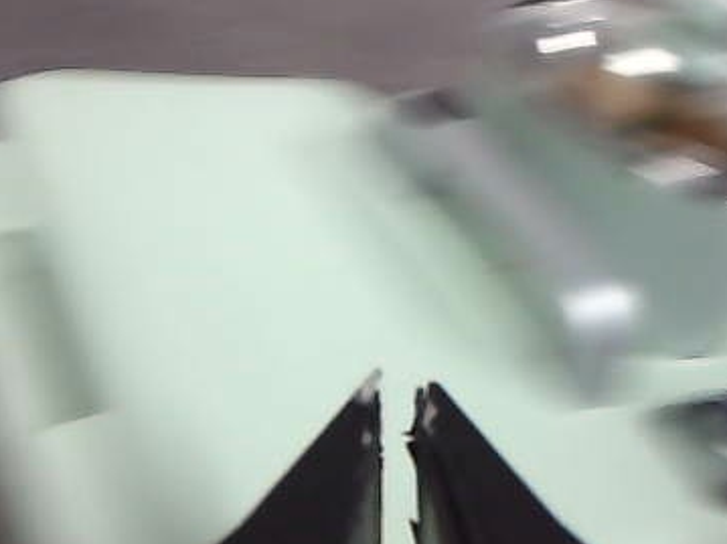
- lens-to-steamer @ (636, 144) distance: 0.326 meters
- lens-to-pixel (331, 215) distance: 0.334 meters
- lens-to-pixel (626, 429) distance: 0.293 meters
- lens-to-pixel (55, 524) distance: 0.229 meters
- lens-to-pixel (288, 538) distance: 0.087 meters
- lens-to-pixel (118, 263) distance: 0.286 meters
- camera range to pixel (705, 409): 0.340 meters
